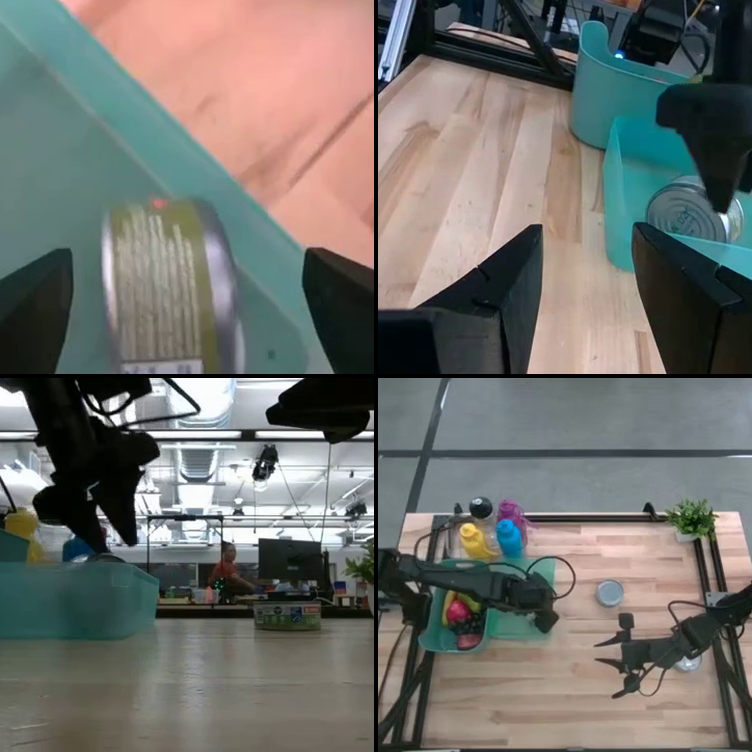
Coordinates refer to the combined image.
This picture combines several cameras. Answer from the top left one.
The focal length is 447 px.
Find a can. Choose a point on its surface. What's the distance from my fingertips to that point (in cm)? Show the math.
Where the fingertips would meet: at (192, 264), depth ≈ 11.0 cm
Can: at (168, 307), depth ≈ 11.6 cm
Ahead = object depth − fingertip depth = 11.6 − 11.0 = 0.6 cm
Right of the fingertips ≈ -0.6 cm
Down from the fingertips ≈ 1.2 cm
Total distance = √(ahead² + right² + down²) = √(0.6² + (-0.6)² + 1.2²) = 1.5 cm
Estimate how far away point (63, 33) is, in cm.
21.1
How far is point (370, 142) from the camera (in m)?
0.215
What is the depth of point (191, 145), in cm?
20.8
